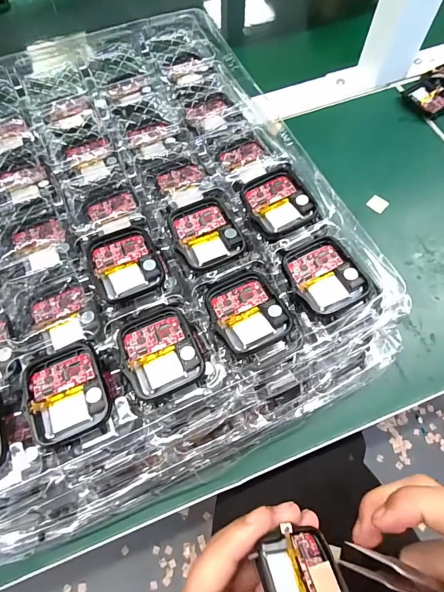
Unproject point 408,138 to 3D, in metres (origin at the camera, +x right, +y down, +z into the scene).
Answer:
(0.189, -0.159, 0.342)

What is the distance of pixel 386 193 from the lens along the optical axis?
1.042 ft

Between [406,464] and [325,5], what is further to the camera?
[325,5]

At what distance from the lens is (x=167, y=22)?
27.3 centimetres

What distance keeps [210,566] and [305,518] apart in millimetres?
55

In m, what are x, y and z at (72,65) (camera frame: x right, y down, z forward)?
(-0.115, -0.177, 0.260)

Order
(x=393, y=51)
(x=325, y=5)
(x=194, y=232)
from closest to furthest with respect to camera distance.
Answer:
(x=194, y=232)
(x=393, y=51)
(x=325, y=5)

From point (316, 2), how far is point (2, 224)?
130.1 cm

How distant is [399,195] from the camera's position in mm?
315

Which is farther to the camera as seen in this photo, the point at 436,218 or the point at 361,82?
the point at 361,82

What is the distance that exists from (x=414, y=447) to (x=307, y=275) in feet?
3.006

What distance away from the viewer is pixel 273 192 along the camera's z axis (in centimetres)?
21.1

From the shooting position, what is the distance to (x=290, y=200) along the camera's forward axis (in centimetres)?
20.9

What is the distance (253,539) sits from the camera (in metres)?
0.162

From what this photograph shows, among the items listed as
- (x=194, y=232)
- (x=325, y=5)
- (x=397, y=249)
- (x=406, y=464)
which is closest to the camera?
(x=194, y=232)

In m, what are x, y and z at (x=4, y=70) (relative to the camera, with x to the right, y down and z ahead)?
(-0.161, -0.168, 0.251)

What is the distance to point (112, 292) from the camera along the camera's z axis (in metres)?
0.190

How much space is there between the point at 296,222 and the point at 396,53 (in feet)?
0.945

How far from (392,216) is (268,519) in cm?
26.5

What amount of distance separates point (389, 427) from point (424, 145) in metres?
0.790

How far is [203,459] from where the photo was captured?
20.4cm

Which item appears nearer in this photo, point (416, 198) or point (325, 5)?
point (416, 198)

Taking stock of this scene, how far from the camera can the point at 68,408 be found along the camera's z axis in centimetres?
16.6
